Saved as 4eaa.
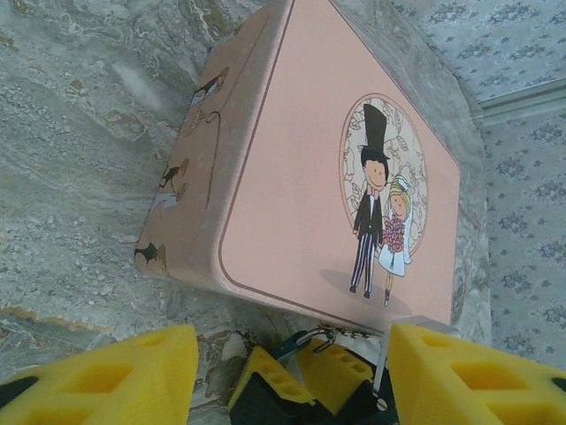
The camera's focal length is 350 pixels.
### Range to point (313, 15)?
8 in

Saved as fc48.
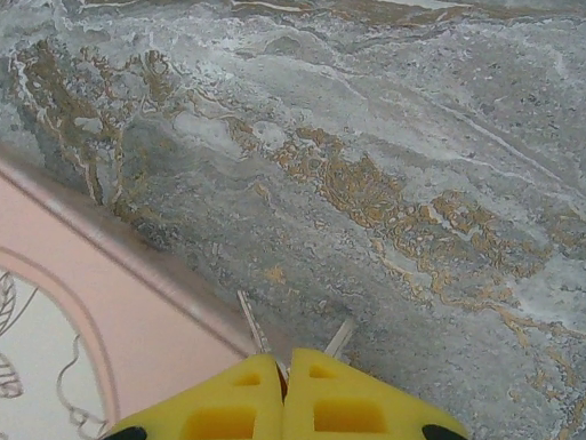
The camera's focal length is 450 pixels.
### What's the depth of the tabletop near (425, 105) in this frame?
8 in

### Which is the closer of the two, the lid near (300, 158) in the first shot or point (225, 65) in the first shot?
the lid near (300, 158) in the first shot

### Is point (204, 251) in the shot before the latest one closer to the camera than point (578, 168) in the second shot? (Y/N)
Y

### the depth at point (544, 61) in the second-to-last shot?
24 in

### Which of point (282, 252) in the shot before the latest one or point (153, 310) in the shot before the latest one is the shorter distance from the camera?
point (282, 252) in the shot before the latest one

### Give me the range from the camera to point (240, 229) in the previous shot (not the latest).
6 in

